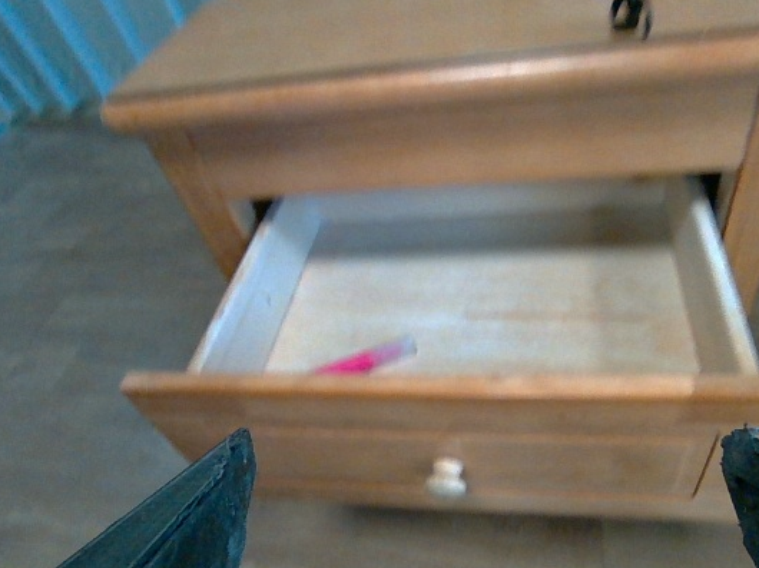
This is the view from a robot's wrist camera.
To line the gripper up with the pink marker at (x=365, y=355), it needs to move 2.4 inches left.
The range from the camera to the pulled-out drawer at (x=471, y=389) is 11.3 inches.
The distance between the camera and the pink marker at (x=365, y=355) comes out to 17.8 inches.
